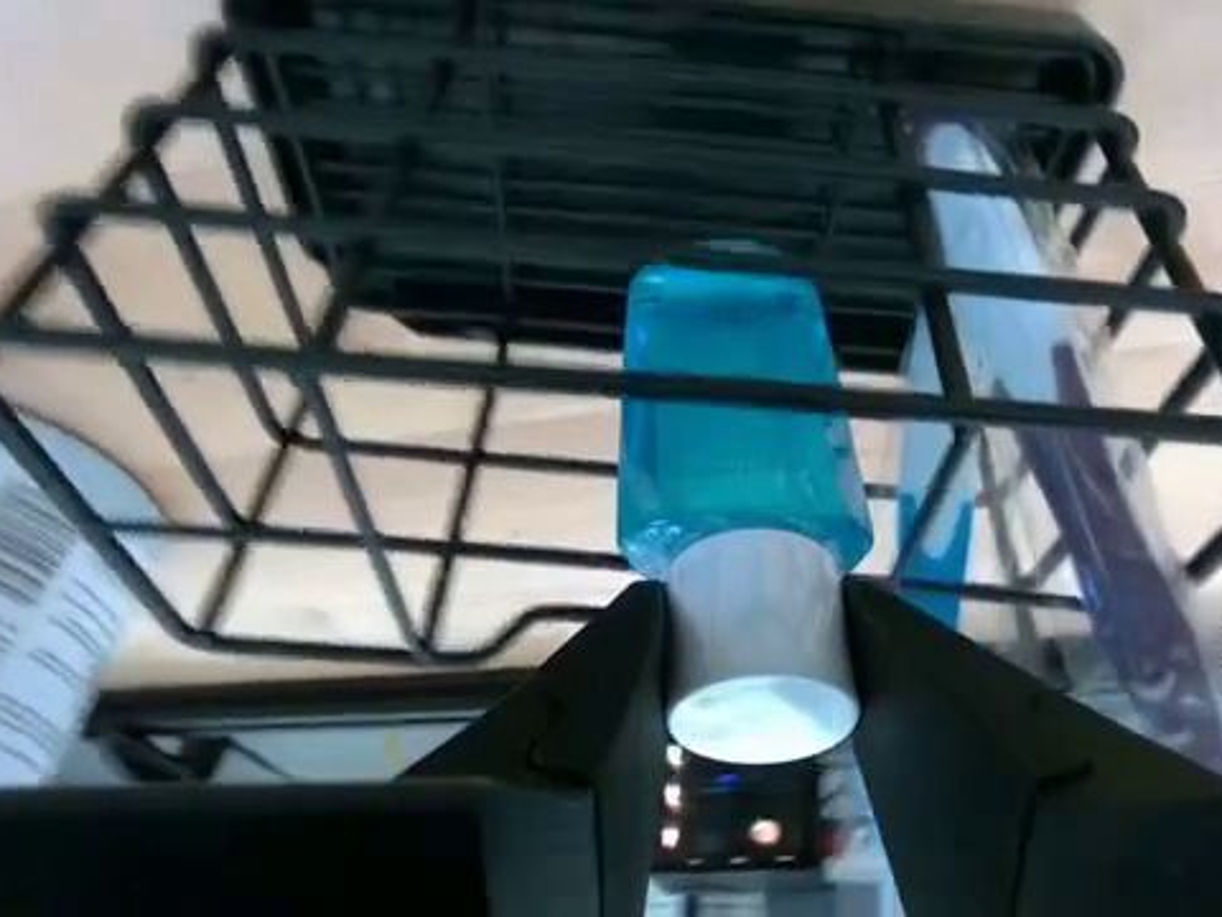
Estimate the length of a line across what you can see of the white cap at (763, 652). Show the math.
Real size ≈ 2.8 cm
Edge pixels: (763, 531), (763, 762)
Size in pixels = 762 - 531 = 231 px
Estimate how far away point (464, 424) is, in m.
0.245
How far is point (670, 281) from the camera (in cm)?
13.6
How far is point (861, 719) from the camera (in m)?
0.096
